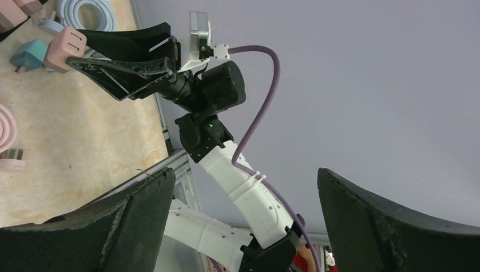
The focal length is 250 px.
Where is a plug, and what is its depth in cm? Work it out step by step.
Pixel: (67, 45)
Edge pixels: (50, 68), (80, 33)
Size in the image = sqrt((80 - 50)**2 + (68 - 33)**2) = 46 px
Actual size ~ 5.8 cm
Distance from the camera = focal length * actual size / size in the image = 250 * 5.8 / 46 = 31.5 cm
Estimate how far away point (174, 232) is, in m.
0.453
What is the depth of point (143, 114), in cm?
66.7
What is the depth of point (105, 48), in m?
0.336
